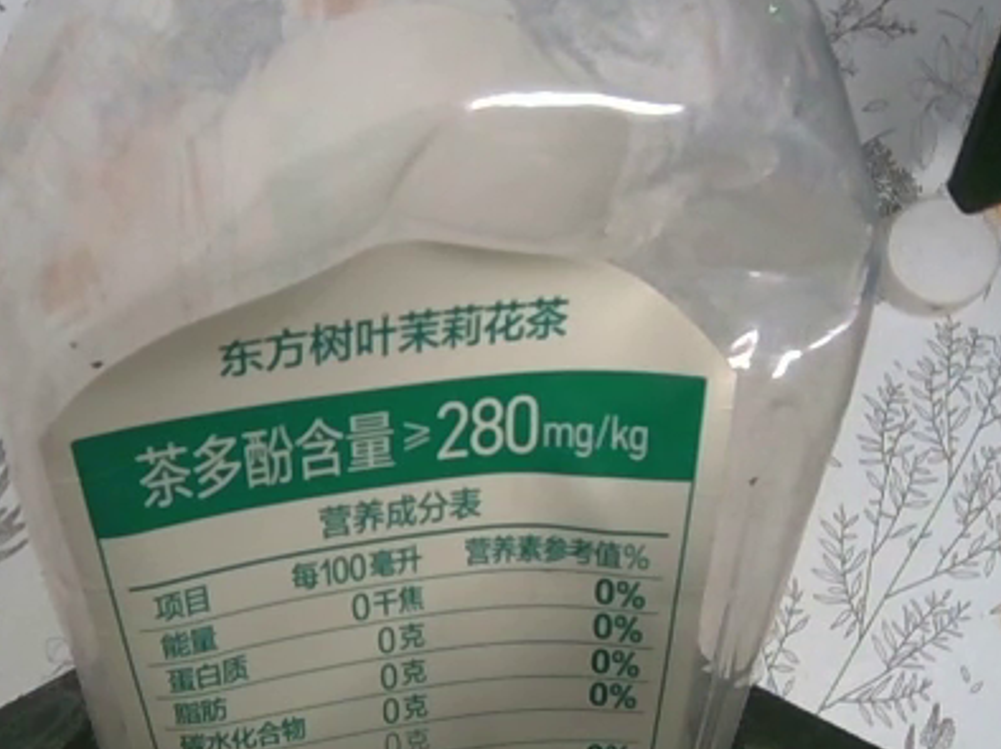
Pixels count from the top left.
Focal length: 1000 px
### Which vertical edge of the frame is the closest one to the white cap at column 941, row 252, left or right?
right

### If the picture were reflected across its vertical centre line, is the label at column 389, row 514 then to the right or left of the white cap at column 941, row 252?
right

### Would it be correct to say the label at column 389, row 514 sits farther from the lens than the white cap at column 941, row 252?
no

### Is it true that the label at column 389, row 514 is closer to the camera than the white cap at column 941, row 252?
yes

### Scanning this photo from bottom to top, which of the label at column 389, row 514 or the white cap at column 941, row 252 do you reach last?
the white cap

